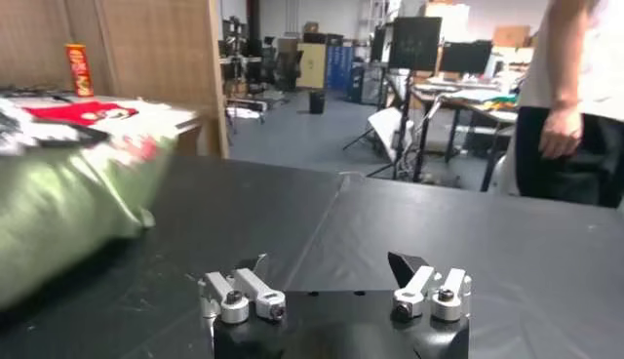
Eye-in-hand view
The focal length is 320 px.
Query: Can you tell how far point column 444, row 136 is from the camera, in metres?
Result: 3.86 m
Query: In this photo, does point column 318, row 119 lie less than 8 m from the point the shot was taken from?
Result: yes
Query: Out of point column 363, row 116 and point column 355, row 135, which is closer in?
Result: point column 355, row 135
Query: When you look at this picture and think about how far things are from the camera, which would you say is nearer, point column 601, row 336 or point column 552, row 85?
Result: point column 601, row 336
Query: Give the depth of point column 100, row 176 relative to the camera. Report lengths in metres.
Result: 0.32 m
Query: Give me the direct distance from point column 601, row 336 to point column 355, row 135. Report lengths in metres.
Result: 3.91 m
